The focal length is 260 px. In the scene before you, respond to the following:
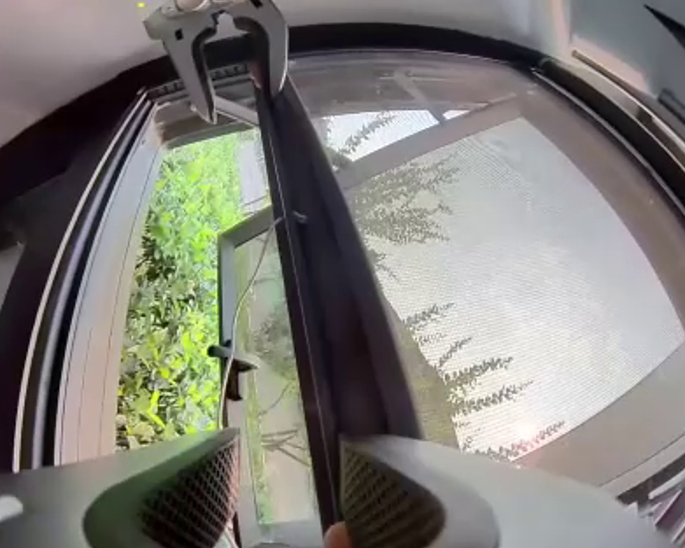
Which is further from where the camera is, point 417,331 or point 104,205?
point 417,331

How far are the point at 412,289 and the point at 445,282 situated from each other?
5.4 cm

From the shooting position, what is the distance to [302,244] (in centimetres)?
13.0

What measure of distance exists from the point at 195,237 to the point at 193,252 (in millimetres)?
53

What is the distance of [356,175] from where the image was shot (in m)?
0.56

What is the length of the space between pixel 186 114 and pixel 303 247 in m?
0.44

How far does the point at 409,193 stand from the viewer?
0.52 meters

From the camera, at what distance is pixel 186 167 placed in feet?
2.24

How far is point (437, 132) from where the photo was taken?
52.9cm

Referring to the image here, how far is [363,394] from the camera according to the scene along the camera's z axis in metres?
0.10

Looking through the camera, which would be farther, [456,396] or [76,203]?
[456,396]

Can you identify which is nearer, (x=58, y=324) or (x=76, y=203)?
(x=58, y=324)

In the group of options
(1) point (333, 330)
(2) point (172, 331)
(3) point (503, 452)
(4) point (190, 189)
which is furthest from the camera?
(4) point (190, 189)

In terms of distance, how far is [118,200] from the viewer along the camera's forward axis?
0.23 m

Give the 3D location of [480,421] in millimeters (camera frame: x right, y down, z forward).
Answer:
(202, 197, 335)

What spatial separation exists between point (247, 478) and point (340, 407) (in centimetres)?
41.4

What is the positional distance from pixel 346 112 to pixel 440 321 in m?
0.41

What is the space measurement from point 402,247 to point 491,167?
242 mm

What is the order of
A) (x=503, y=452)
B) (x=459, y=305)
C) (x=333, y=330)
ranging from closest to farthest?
(x=333, y=330)
(x=503, y=452)
(x=459, y=305)

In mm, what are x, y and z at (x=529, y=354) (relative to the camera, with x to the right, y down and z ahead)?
(275, 108, 354)

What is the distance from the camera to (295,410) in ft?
1.36

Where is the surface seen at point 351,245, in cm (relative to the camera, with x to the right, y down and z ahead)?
(0.4, -1.3, 12.4)

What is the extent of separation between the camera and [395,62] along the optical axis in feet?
1.28
